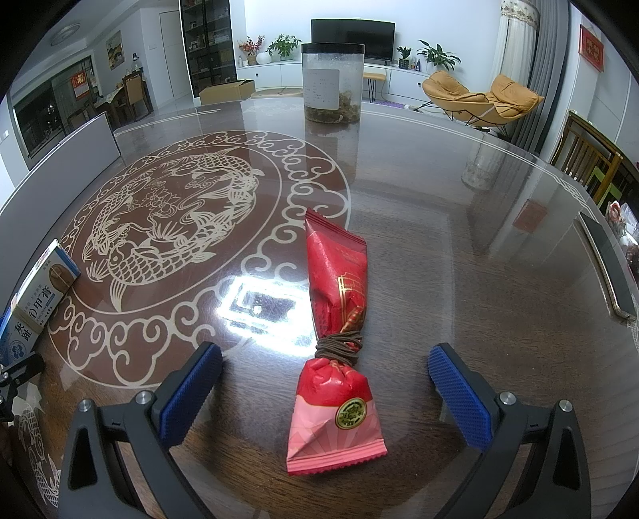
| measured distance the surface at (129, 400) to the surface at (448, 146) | 405 millimetres |
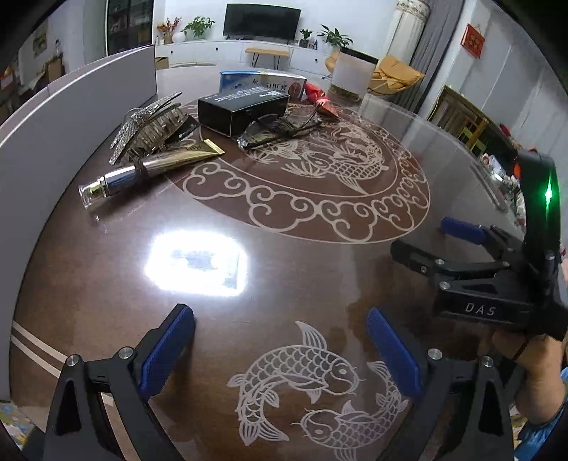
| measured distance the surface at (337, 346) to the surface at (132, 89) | 399 millimetres |
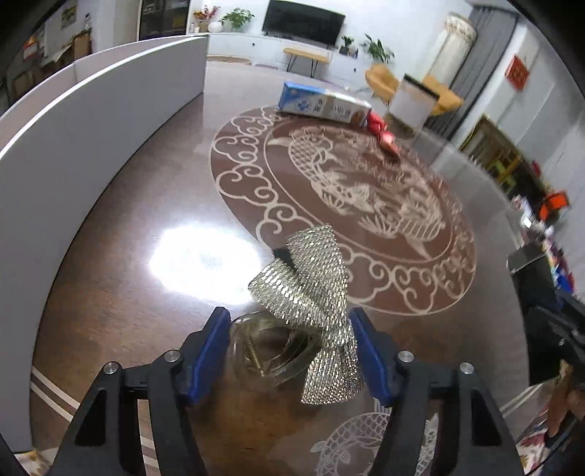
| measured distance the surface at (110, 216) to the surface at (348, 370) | 198 millimetres |
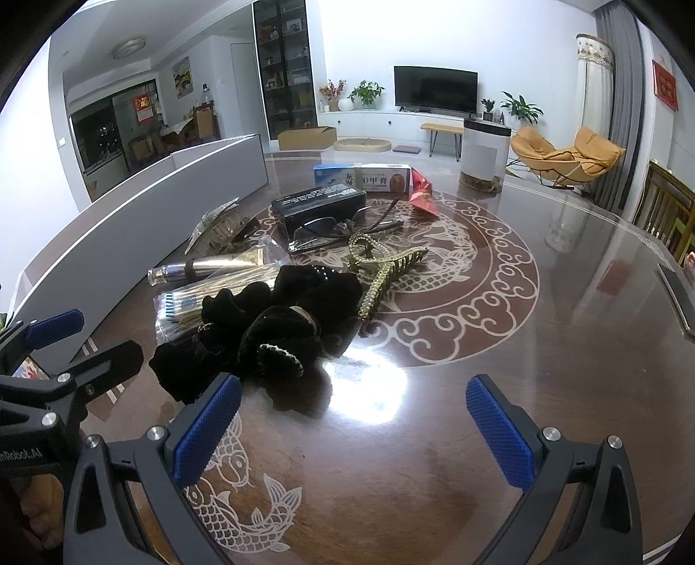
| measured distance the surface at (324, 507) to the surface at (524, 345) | 183 millimetres |
